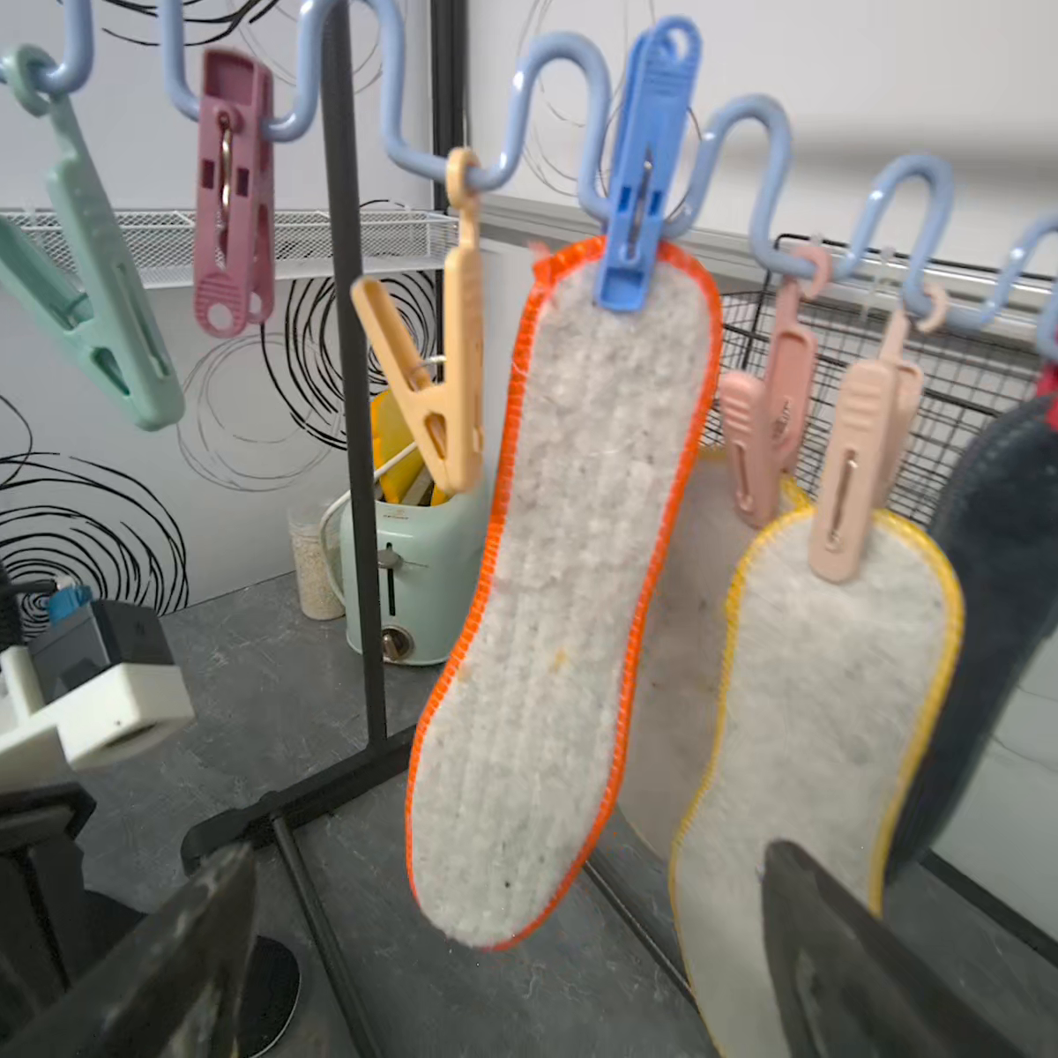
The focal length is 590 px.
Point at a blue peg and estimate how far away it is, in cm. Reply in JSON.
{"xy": [644, 164], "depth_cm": 13.7}
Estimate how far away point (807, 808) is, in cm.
17.7
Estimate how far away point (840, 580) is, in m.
0.16
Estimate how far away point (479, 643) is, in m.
0.18
